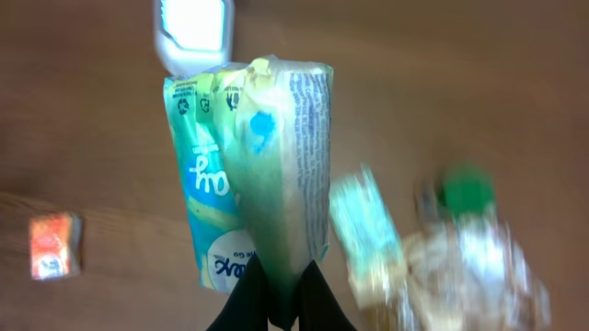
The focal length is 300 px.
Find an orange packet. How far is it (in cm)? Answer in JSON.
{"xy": [56, 229], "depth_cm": 38.3}
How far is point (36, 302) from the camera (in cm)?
39.0
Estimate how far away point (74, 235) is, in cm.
39.0
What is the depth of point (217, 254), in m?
0.10
